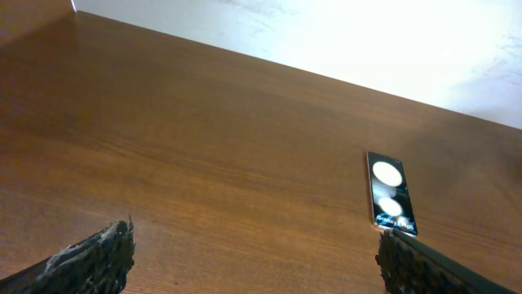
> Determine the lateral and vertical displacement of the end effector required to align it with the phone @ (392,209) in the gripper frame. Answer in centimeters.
21.6 right, 21.0 down
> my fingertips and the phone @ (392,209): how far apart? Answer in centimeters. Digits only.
40.7
